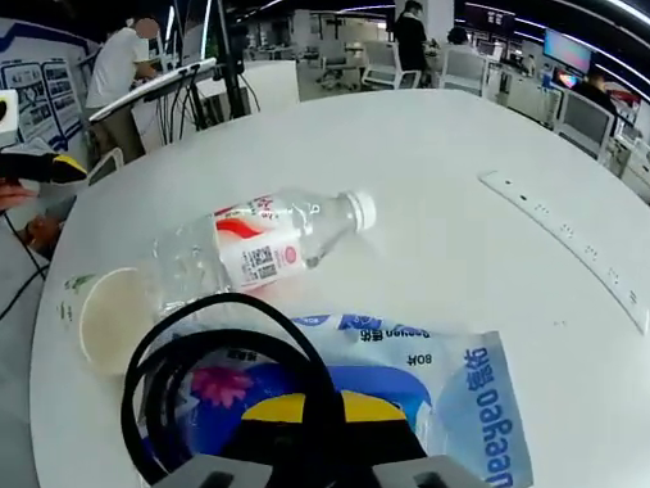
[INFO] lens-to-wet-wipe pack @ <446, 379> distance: 13.2 cm.
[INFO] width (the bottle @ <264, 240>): 5.4 cm.
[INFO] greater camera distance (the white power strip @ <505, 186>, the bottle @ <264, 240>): The white power strip.
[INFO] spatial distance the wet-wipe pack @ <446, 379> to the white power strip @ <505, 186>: 27.6 cm.
